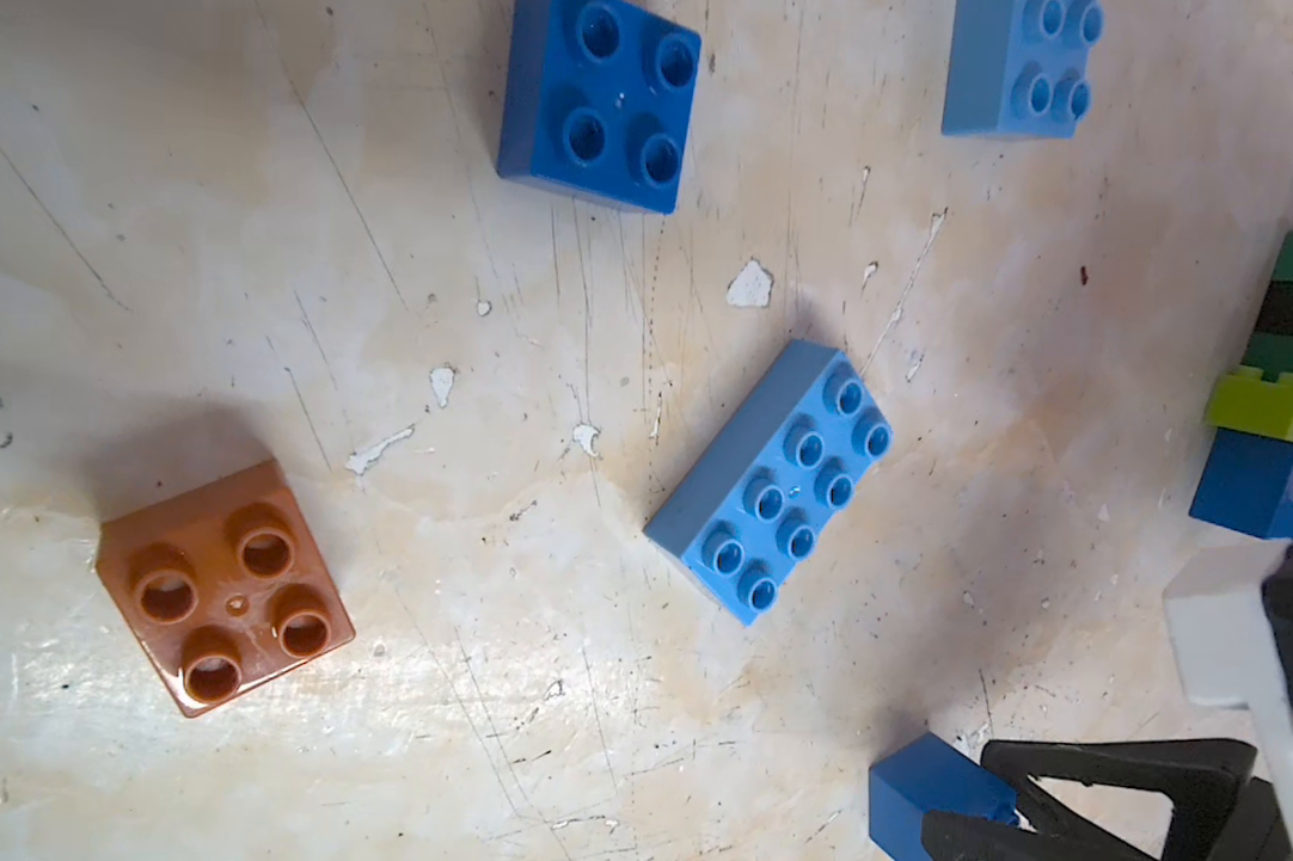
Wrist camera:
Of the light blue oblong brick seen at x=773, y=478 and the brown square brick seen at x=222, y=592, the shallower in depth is the brown square brick.
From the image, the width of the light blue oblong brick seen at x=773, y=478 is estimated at four centimetres.
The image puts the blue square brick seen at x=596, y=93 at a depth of fifteen centimetres.
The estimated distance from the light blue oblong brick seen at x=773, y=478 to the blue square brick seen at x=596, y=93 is nine centimetres.
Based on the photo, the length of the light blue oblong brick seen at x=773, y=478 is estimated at six centimetres.
